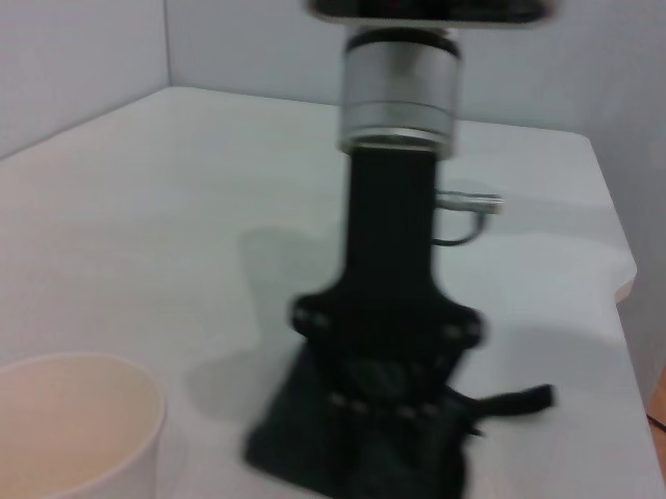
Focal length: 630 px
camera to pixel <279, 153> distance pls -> Roughly 0.703 metres.
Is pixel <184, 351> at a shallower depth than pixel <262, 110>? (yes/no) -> Yes.
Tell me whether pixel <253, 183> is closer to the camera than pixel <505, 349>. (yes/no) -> No.
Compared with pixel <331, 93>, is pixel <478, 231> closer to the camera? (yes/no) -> Yes.
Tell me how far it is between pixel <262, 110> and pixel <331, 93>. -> Roughly 0.104 metres.
